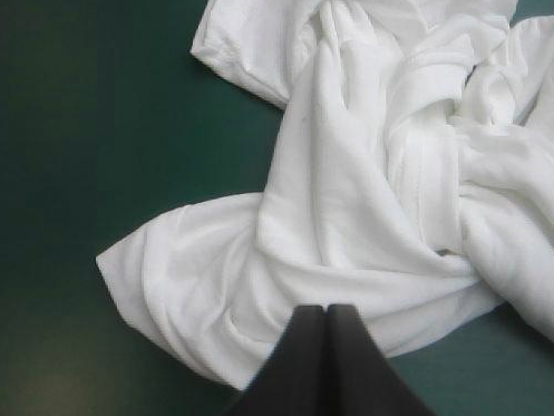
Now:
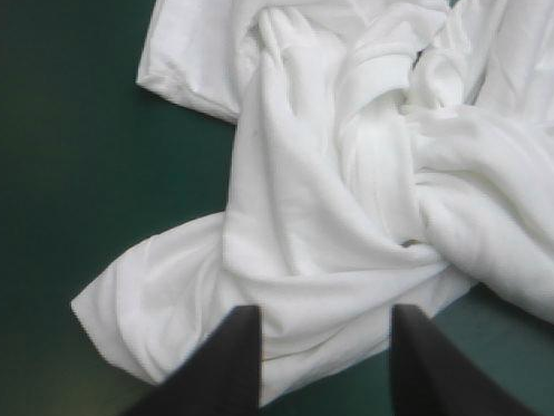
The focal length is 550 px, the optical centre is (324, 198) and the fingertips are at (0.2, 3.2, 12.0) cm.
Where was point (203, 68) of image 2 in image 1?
[257, 48]
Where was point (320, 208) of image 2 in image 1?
[362, 204]
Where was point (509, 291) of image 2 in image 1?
[537, 316]
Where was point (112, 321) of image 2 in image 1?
[136, 282]
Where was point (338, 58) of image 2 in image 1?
[394, 59]
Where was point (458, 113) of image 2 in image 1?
[509, 132]
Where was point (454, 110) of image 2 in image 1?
[504, 129]
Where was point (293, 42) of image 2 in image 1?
[353, 37]
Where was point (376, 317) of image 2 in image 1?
[399, 320]
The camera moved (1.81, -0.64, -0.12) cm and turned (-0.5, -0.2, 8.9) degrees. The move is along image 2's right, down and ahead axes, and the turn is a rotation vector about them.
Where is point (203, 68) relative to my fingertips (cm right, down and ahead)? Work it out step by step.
Same point in image 1: (257, 48)
Lens distortion: small
With the camera's turn undone = (257, 48) rotated by (0.5, 0.2, -8.9) degrees = (236, 55)
Disparity in x = 236 - 203 = 33 px
Pixels from centre = 236 - 324 = -88 px
Depth = (focal length * move right - pixels from centre * move ahead) / disparity = (550 * 1.81 - (-88) * (-0.12)) / 33 = (995.5 - 10.56) / 33 = 984.94 / 33 = 29.8 cm
Right of the camera = (x - centre x) * depth / focal length = (203 - 324) * 29.8 / 550 = -6.6 cm
Down from the camera = (y - centre y) * depth / focal length = (68 - 198) * 29.8 / 550 = -7.0 cm
Offset = (right, down, depth) - fingertips = (-6.6, -7.0, 29.8) - (0.2, 3.2, 12.0) = (-6.8, -10.2, 17.8) cm
Would closing now pinch that exact spot? no
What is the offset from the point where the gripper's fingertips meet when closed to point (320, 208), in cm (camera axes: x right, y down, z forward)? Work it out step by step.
Same point in image 1: (362, 204)
Lens distortion: small
With the camera's turn undone = (362, 204) rotated by (0.5, 0.2, -8.9) degrees = (364, 193)
Disparity in x = 364 - 320 = 44 px
Pixels from centre = 364 - 324 = 40 px
Depth = (focal length * move right - pixels from centre * move ahead) / disparity = (550 * 1.81 - 40 * (-0.12)) / 44 = (995.5 - (-4.8)) / 44 = 1000.3 / 44 = 22.7 cm
Right of the camera = (x - centre x) * depth / focal length = (320 - 324) * 22.7 / 550 = -0.2 cm
Down from the camera = (y - centre y) * depth / focal length = (208 - 198) * 22.7 / 550 = 0.4 cm
Offset = (right, down, depth) - fingertips = (-0.2, 0.4, 22.7) - (0.2, 3.2, 12.0) = (-0.4, -2.8, 10.7) cm
Would closing now pinch that exact spot? no
